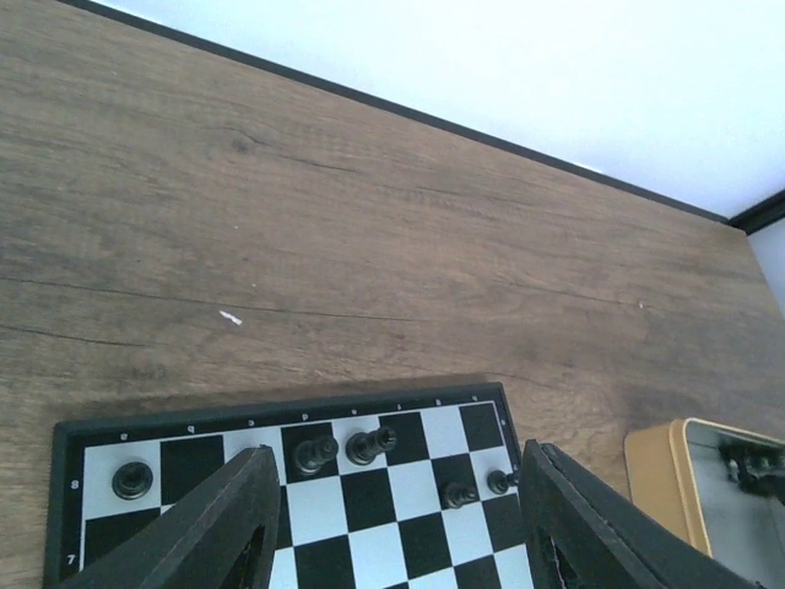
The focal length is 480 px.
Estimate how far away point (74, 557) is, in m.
0.213
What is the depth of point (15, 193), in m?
0.283
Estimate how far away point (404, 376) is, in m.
0.349
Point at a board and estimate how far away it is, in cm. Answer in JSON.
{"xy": [374, 524], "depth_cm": 27.8}
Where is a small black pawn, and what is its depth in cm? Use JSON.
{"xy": [314, 453], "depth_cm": 26.7}
